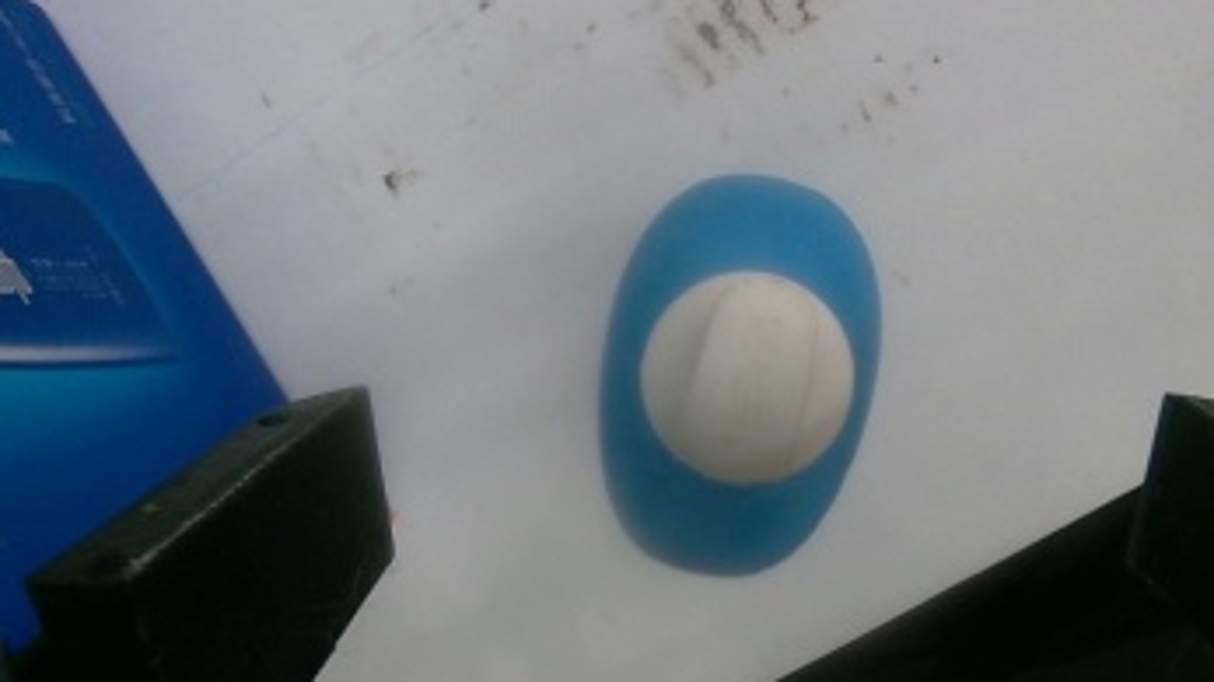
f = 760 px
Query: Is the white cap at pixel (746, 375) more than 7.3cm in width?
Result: no
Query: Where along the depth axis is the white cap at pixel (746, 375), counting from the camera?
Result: 4.3in
